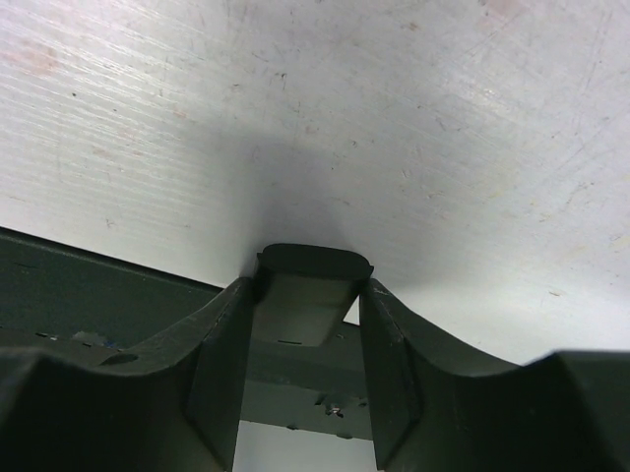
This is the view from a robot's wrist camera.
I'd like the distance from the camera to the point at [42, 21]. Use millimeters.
about 82 millimeters
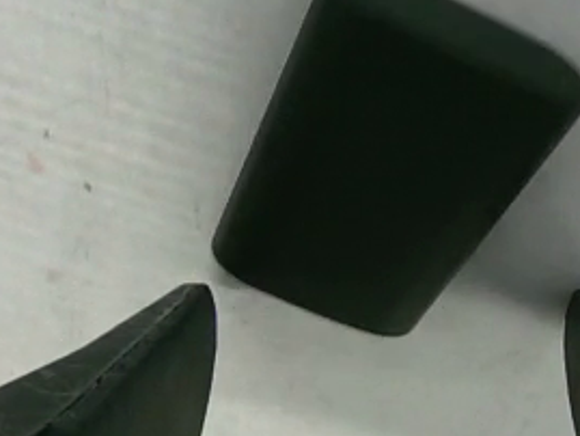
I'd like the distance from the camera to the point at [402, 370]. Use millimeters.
about 165 millimeters
